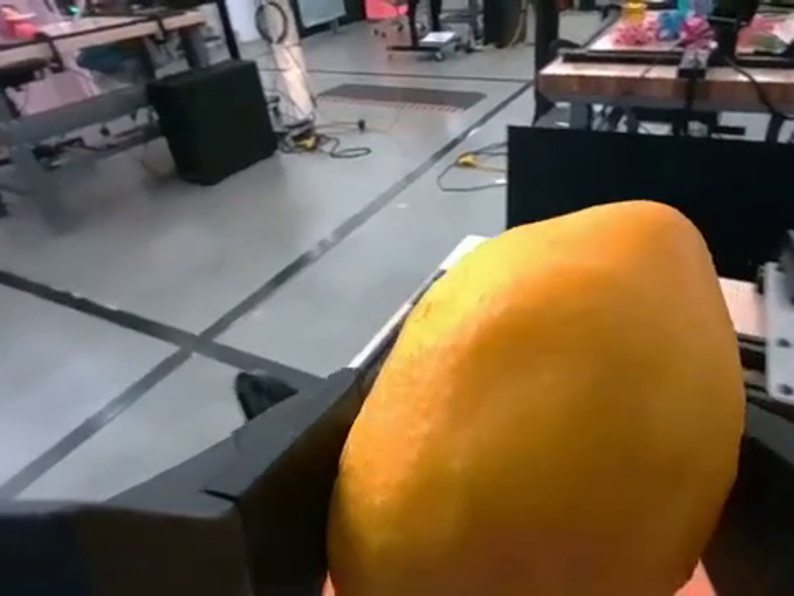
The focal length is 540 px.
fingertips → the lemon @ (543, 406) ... 42mm
